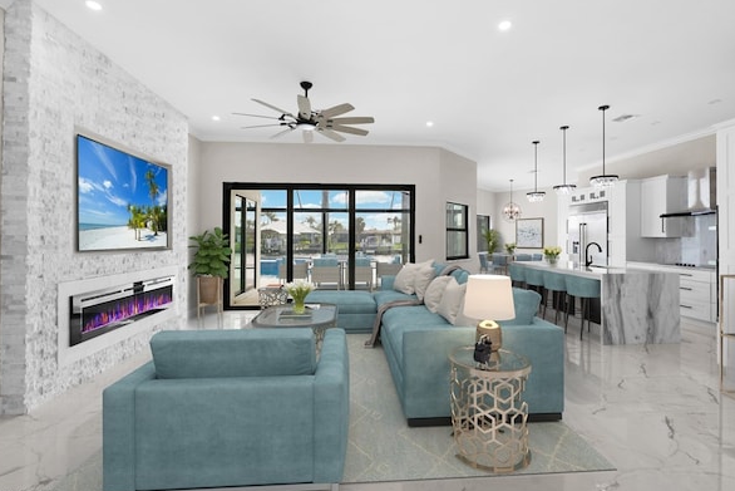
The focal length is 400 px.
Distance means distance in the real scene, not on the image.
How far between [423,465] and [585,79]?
4.20m

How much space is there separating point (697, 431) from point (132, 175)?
5516 millimetres

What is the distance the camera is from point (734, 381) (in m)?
3.49

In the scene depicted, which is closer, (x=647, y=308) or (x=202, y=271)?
(x=647, y=308)

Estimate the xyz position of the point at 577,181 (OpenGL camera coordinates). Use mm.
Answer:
(5284, 1609, -9798)

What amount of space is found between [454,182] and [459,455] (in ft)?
20.0

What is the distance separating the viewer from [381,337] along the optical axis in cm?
432

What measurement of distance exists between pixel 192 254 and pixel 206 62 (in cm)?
345

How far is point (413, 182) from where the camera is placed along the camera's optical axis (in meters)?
7.21

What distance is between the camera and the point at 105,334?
3995 mm

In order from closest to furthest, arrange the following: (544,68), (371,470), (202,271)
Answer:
(371,470) < (544,68) < (202,271)

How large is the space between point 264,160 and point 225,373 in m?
5.72

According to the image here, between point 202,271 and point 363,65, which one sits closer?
point 363,65

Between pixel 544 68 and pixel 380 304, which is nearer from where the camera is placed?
pixel 544 68

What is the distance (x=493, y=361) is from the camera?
2387 millimetres

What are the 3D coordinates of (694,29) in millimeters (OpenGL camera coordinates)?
(2697, 1780, -3179)

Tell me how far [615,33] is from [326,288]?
556cm

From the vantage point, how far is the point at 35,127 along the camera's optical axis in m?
3.09

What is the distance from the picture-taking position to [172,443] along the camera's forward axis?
1.80 metres

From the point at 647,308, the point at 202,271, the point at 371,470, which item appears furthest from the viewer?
the point at 202,271

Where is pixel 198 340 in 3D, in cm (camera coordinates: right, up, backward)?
(-80, -45, -190)

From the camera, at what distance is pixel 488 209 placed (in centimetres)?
1348

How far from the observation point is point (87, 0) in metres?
3.05
